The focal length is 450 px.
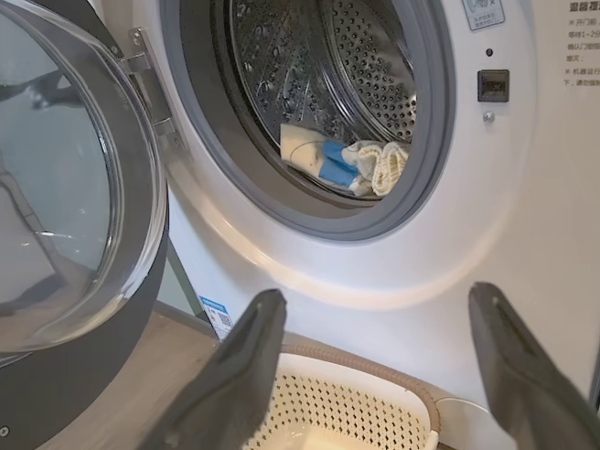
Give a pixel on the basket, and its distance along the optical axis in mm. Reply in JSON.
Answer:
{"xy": [362, 367], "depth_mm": 536}

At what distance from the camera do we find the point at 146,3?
0.479 m

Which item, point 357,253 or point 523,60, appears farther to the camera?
point 357,253

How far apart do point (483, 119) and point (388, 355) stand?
305mm

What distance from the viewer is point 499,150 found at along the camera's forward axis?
30.9 cm

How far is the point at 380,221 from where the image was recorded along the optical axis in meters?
0.430

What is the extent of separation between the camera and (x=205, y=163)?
22.19 inches

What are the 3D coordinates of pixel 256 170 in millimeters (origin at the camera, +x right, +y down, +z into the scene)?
(-50, -62, 540)

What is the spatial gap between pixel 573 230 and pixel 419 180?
130 mm

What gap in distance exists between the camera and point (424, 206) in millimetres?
385

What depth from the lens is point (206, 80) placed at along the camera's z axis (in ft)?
1.693

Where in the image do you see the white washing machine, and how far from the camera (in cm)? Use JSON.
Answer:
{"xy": [528, 208], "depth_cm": 29.9}

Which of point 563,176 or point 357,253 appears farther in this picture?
point 357,253

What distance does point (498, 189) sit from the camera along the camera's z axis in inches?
12.68

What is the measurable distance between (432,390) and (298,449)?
0.233 metres

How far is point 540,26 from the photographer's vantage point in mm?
237

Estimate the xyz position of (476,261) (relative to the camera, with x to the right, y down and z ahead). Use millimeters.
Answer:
(146, 31, 357)

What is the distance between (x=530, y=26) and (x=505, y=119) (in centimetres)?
6.3
